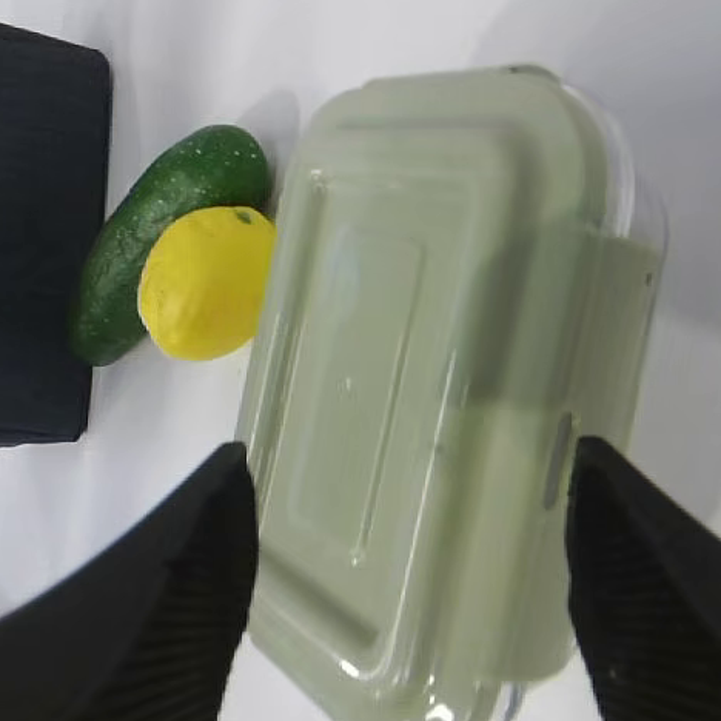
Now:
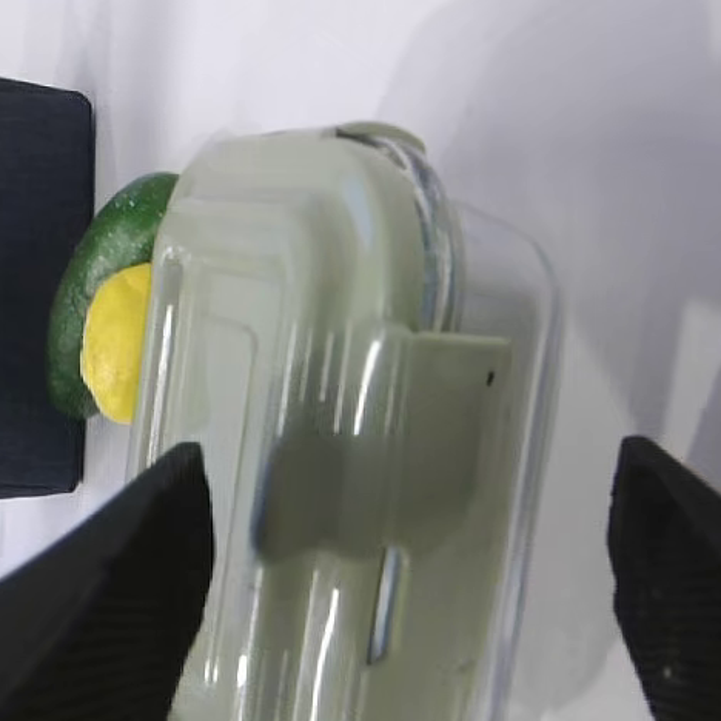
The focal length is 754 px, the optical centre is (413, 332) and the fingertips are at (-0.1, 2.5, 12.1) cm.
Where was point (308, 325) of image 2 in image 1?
[499, 229]
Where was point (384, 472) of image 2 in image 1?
[572, 345]
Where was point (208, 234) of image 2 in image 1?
[368, 159]
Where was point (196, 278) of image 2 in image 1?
[346, 198]
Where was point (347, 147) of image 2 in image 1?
[534, 80]
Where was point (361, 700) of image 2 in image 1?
[535, 538]
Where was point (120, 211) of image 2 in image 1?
[186, 158]
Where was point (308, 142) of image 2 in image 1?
[490, 80]
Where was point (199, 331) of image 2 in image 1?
[348, 247]
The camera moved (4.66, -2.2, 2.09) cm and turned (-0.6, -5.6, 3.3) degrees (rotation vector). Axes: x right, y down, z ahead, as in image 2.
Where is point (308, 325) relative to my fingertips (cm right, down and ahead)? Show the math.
In image 1: (499, 229)
Lens distortion: small
Without the rotation = (499, 229) rotated by (0.6, 5.6, -3.3) degrees = (568, 212)
Shift in x = 568 - 308 = 260 px
Pixels from centre = 568 - 413 = 155 px
Depth = (focal length × move right - pixels from centre × move ahead) / shift = (754 × 4.66 - 155 × 2.09) / 260 = (3513.64 - 323.95) / 260 = 3189.69 / 260 = 12.3 cm
Right of the camera = (x - centre x) × depth / focal length = (308 - 413) × 12.3 / 754 = -1.7 cm
Down from the camera = (y - centre y) × depth / focal length = (325 - 332) × 12.3 / 754 = -0.1 cm
From the fingertips = (right, down, depth) - fingertips = (-1.7, -0.1, 12.3) - (-0.1, 2.5, 12.1) = (-1.6, -2.6, 0.2) cm
Would closing now pinch that exact spot? no
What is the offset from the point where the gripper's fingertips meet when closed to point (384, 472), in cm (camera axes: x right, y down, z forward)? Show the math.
In image 1: (572, 345)
Lens distortion: small
Without the rotation = (572, 345) rotated by (0.6, 5.6, -3.3) degrees = (651, 326)
Shift in x = 651 - 384 = 267 px
Pixels from centre = 651 - 413 = 238 px
Depth = (focal length × move right - pixels from centre × move ahead) / shift = (754 × 4.66 - 238 × 2.09) / 267 = (3513.64 - 497.42) / 267 = 3016.22 / 267 = 11.3 cm
Right of the camera = (x - centre x) × depth / focal length = (384 - 413) × 11.3 / 754 = -0.4 cm
Down from the camera = (y - centre y) × depth / focal length = (472 - 332) × 11.3 / 754 = 2.1 cm
From the fingertips = (right, down, depth) - fingertips = (-0.4, 2.1, 11.3) - (-0.1, 2.5, 12.1) = (-0.3, -0.4, -0.8) cm
Would closing now pinch that exact spot? yes
